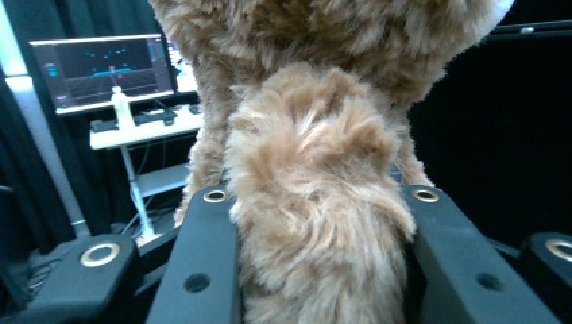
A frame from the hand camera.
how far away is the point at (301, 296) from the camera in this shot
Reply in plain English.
The depth of the point at (301, 296) is 0.06 m.
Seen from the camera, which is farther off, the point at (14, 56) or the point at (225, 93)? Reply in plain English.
Between the point at (225, 93) and the point at (14, 56), the one that lies farther from the camera is the point at (14, 56).
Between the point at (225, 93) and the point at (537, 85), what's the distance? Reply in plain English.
Taking depth into account, the point at (225, 93) and the point at (537, 85) are 0.83 m apart.
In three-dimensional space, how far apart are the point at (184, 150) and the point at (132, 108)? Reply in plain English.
The point at (184, 150) and the point at (132, 108) are 0.43 m apart.
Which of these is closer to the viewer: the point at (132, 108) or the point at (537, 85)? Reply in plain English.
Weighing the point at (132, 108) against the point at (537, 85) for camera distance, the nearer is the point at (537, 85).
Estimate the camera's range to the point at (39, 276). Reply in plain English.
The estimated depth of the point at (39, 276) from the camera is 1.60 m.
